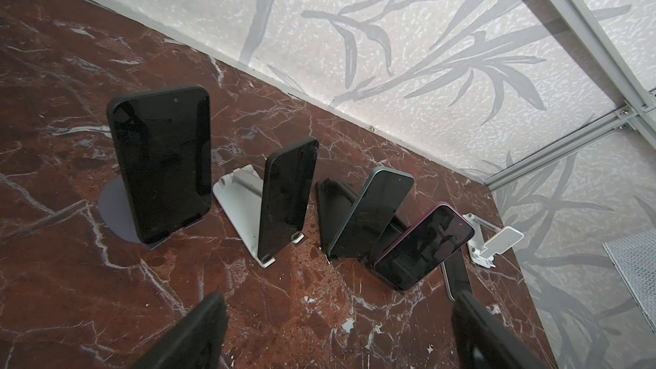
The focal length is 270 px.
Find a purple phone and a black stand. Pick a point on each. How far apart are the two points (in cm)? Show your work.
Purple phone: pixel (431, 240), depth ≈ 38.1 cm
Black stand: pixel (337, 194), depth ≈ 45.7 cm
Offset across the image ≈ 14.6 cm
Depth offset = 45.7 − 38.1 = 7.6 cm
Straight-line distance = √(offset across the image² + depth offset²) = √(14.6² + 7.6²) = 16.5 cm
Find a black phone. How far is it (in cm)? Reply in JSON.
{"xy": [158, 120], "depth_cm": 20.5}
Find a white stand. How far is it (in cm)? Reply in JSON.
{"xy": [484, 250], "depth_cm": 59.0}
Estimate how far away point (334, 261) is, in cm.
39.9
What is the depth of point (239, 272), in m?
0.319
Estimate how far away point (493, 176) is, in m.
0.859
